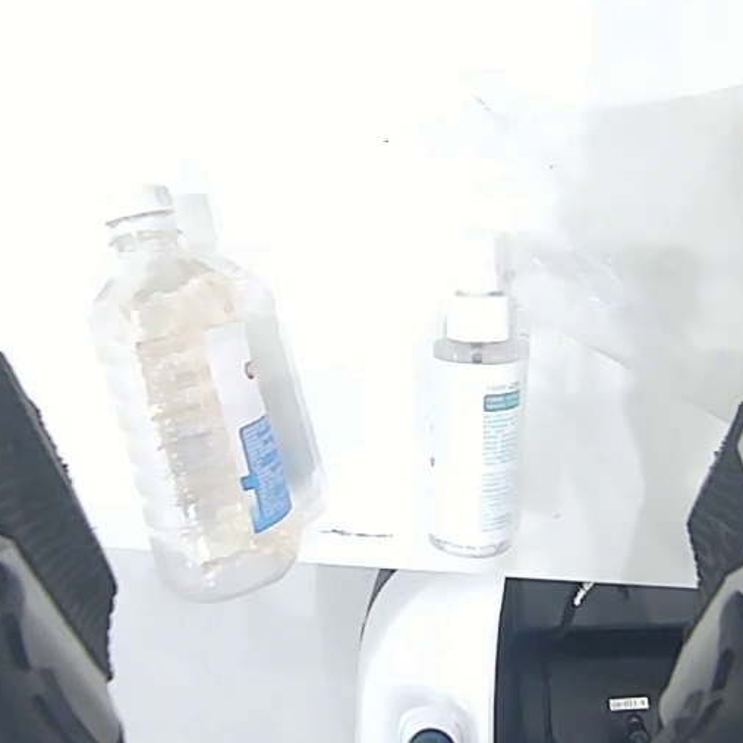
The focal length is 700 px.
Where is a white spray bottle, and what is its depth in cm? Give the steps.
Pixel: (477, 433)
Endpoints: (463, 557), (484, 239)
Span in pixels = √((484 − 463)² + (557 − 239)²) = 319 px
Actual span ≈ 14.1 cm
Distance = focal length × actual span ÷ span in pixels = 700 × 14.1 ÷ 319 = 30.9 cm
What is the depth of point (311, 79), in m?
0.31
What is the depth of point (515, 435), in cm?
30.8
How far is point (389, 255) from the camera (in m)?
0.33
